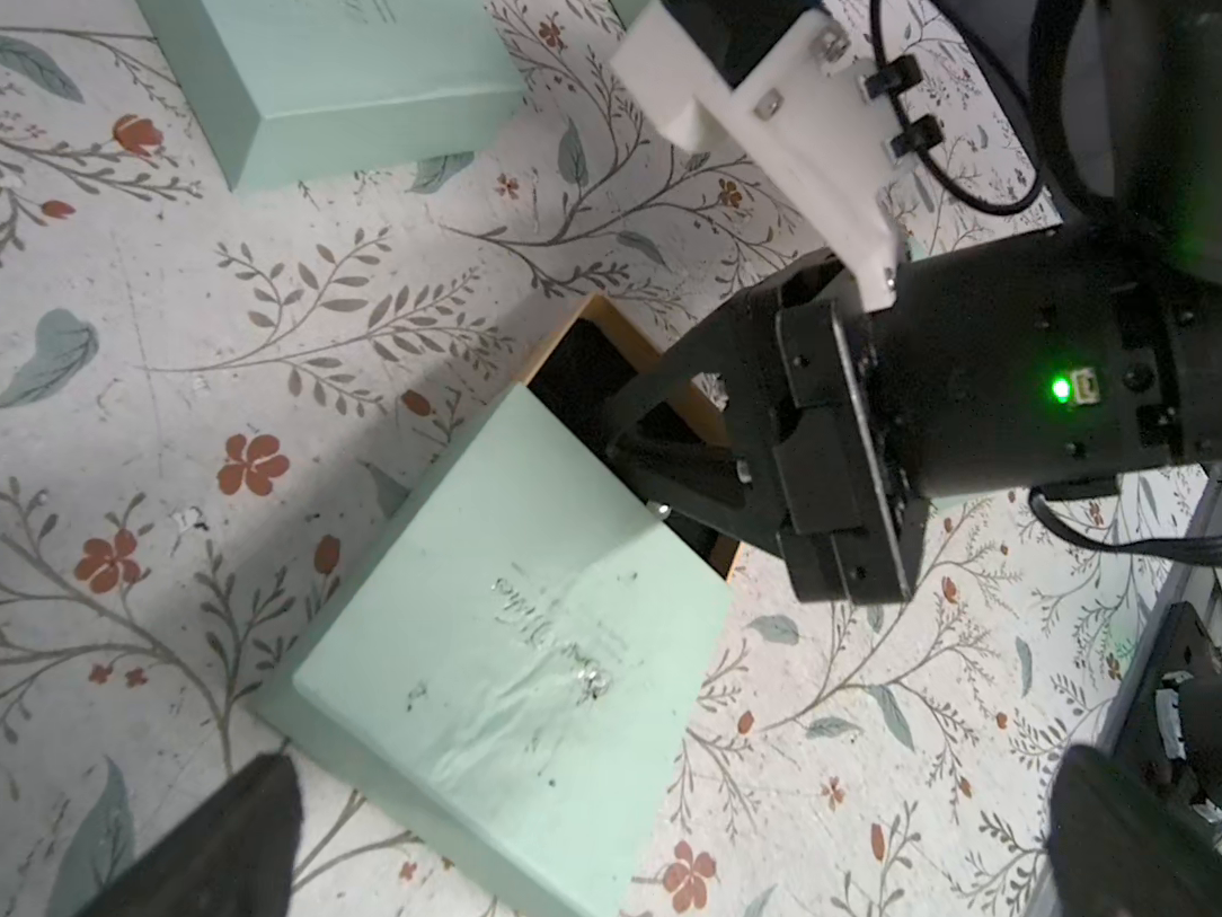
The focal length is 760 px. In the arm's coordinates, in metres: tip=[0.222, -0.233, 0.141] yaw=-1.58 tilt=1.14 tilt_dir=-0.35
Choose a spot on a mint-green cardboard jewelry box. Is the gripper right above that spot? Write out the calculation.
Mint-green cardboard jewelry box: at (494, 680)
Going straight down, the gripper lands at: (354, 824)
Offset right in the image ~ 0.015 m
Offset up in the image ~ 0.026 m
Image right, in the arm's axes = (cos(yaw), sin(yaw)) = (cos(-1.58), sin(-1.58)) = (-0.009, -1.000)
Image up, in the arm's axes = (-sin(yaw), cos(yaw)) = (1.000, -0.009)
Move = offset right * image right + offset up * image up = 0.015 * (-0.009, -1.000) + 0.026 * (1.000, -0.009) = (0.026, -0.015) m
Goal = tip + move = (0.222, -0.233) + (0.026, -0.015) = (0.248, -0.248) m
Length of the move = sqrt(0.026**2 + (-0.015)**2) = 0.030 m
Lined up (within 0.02 m)? 0.030 >= 0.02, so no
